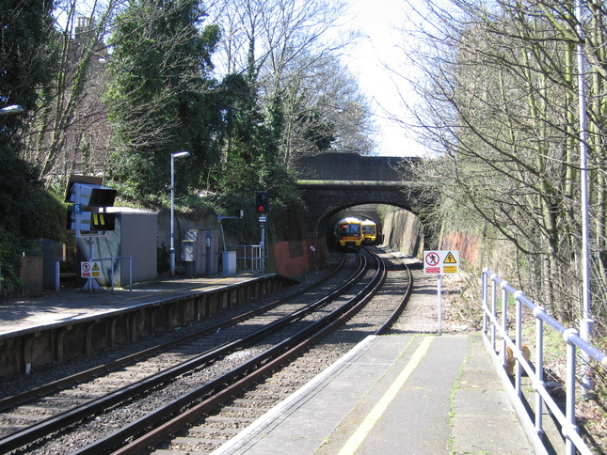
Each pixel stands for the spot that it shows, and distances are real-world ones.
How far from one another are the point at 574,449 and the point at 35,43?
16.9 metres

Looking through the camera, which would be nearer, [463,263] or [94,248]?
[94,248]

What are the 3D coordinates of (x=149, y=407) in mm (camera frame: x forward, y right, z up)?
(7812, -2006, -2343)

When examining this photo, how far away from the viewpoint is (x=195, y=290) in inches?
691

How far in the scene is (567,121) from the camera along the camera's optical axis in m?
8.15

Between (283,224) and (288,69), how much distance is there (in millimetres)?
9756

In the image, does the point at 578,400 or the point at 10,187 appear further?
the point at 10,187

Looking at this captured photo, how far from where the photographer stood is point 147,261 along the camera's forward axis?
1873 centimetres

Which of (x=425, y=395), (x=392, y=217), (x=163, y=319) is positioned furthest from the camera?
(x=392, y=217)

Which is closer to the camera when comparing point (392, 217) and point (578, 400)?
point (578, 400)

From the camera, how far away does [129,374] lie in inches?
387

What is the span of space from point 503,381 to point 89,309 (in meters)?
9.01

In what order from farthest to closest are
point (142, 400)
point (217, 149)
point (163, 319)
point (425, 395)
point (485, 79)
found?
1. point (217, 149)
2. point (163, 319)
3. point (485, 79)
4. point (142, 400)
5. point (425, 395)

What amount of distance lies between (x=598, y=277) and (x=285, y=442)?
17.5ft

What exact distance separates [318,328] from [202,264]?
29.3ft

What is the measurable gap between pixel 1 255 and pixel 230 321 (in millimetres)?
5630

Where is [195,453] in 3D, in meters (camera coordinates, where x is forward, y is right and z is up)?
(6.10, -1.10, -2.30)

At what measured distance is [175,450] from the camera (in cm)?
621

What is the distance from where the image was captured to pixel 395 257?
55875mm

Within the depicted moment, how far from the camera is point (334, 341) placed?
13.3 meters

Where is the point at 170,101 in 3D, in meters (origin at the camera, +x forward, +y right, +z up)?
(23.66, -5.22, 4.95)

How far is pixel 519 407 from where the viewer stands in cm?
540

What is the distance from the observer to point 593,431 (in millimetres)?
5566
